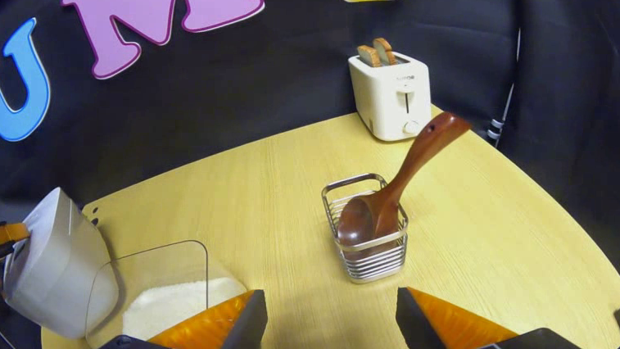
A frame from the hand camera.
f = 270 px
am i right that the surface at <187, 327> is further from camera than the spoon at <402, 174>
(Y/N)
N
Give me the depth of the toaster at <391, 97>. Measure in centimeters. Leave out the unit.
44
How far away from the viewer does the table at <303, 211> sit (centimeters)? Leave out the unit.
42
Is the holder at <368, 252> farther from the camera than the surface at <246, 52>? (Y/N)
N
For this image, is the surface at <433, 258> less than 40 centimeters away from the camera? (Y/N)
Y
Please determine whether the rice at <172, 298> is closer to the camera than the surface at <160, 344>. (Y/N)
N
